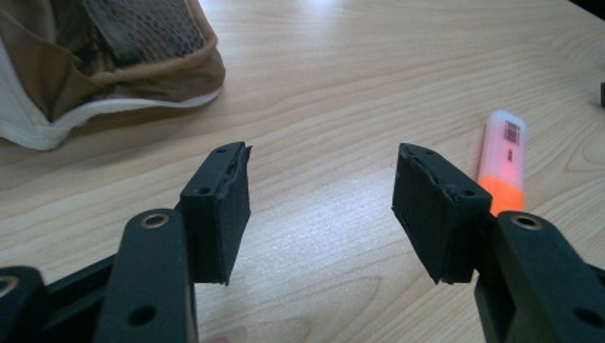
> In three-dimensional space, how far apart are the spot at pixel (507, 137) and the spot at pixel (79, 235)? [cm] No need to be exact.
It's about 25 centimeters.
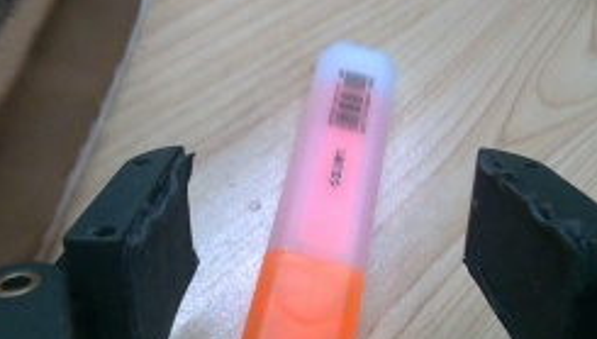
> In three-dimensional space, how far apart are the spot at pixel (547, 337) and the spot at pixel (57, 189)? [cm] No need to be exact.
It's about 12 centimeters.
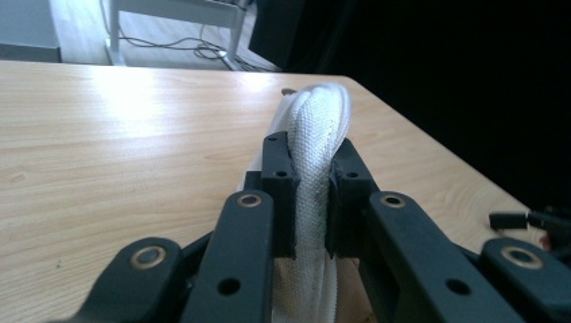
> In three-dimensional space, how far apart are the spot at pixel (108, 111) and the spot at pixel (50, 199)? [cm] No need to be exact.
It's about 14 centimeters.
